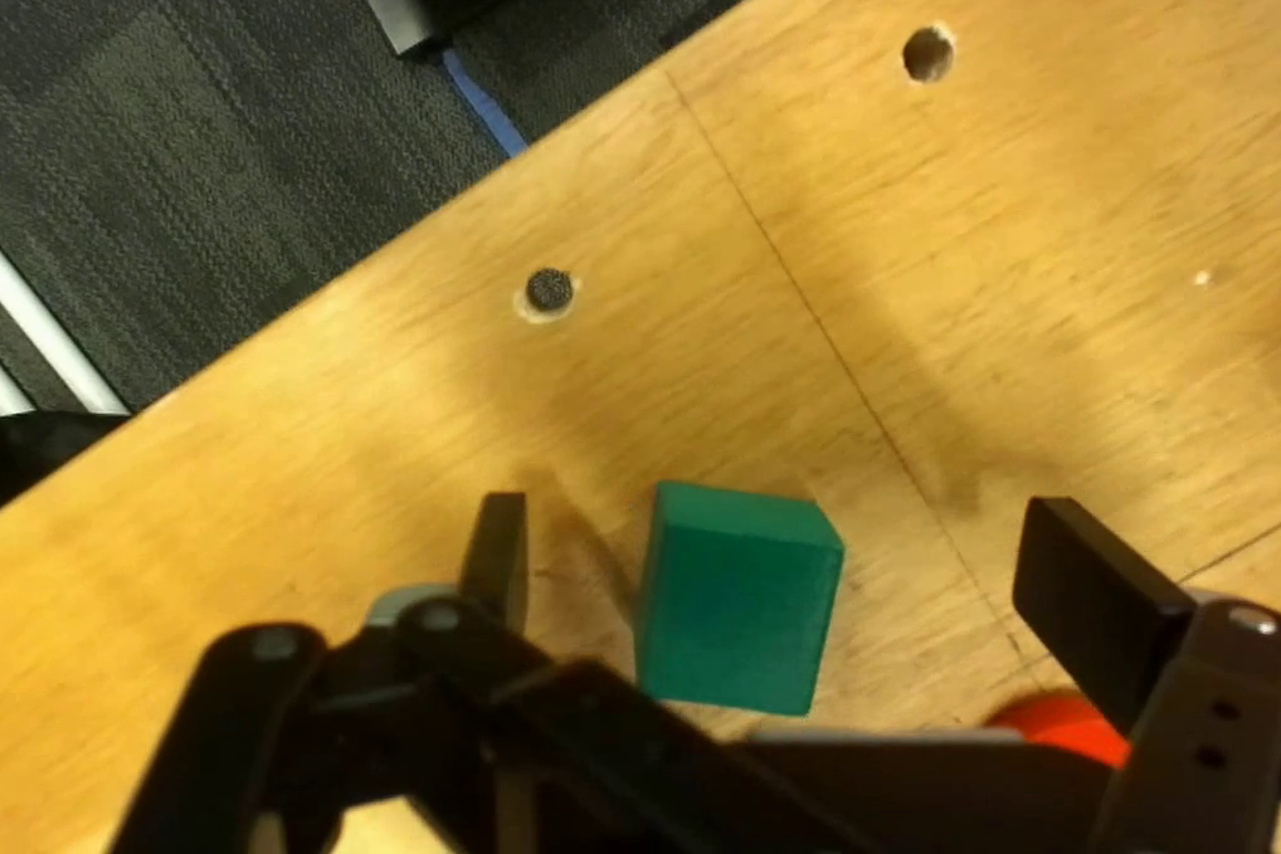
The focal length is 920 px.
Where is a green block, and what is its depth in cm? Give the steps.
Position in the image: (739, 608)
Endpoints: (722, 707), (753, 493)
Size in pixels = sqrt((753 - 722)**2 + (707 - 493)**2) = 216 px
True size ~ 3.9 cm
Distance = focal length * true size / size in pixels = 920 * 3.9 / 216 = 16.6 cm
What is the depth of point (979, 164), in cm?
16.8
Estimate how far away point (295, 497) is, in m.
0.182
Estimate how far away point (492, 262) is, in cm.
17.2
